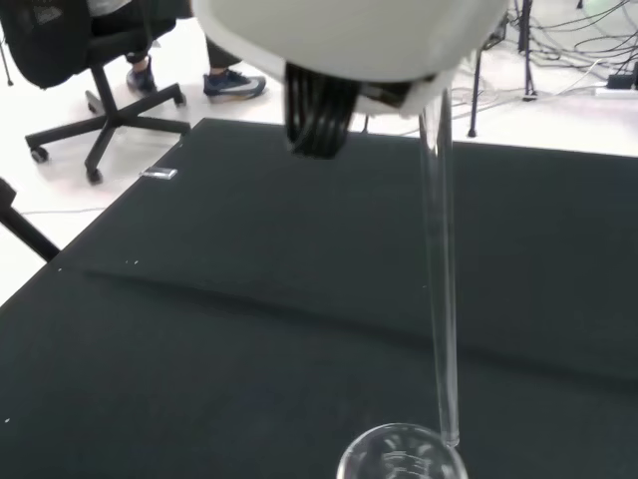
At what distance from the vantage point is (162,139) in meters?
2.41

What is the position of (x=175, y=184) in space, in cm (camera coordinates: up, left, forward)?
(7.0, 18.1, 75.8)

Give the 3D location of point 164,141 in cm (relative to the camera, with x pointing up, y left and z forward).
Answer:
(39.1, 61.7, 240.4)

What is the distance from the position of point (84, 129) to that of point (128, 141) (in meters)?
0.17

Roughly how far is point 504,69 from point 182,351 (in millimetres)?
2456

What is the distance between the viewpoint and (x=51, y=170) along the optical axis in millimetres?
2309

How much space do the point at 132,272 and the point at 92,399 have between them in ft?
0.52

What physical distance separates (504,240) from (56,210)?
6.020ft

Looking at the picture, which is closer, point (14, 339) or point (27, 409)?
point (27, 409)

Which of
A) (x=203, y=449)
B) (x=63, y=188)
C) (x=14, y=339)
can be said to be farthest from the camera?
(x=63, y=188)

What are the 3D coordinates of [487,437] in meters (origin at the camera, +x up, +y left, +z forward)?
(-0.143, -0.121, 0.446)

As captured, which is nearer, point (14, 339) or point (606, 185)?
point (14, 339)

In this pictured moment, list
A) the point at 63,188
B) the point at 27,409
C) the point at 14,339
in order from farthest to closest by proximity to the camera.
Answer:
the point at 63,188, the point at 14,339, the point at 27,409

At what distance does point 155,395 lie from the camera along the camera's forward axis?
503 mm

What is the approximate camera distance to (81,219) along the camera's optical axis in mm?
2032

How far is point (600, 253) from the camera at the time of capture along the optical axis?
0.59 meters

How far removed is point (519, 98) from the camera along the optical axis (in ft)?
8.06

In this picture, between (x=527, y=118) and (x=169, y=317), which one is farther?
(x=527, y=118)

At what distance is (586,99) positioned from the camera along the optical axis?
7.894 ft

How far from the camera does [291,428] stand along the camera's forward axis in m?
0.47

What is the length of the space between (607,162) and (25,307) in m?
0.65

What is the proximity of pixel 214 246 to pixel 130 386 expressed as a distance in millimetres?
186

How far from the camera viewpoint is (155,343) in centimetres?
54.9
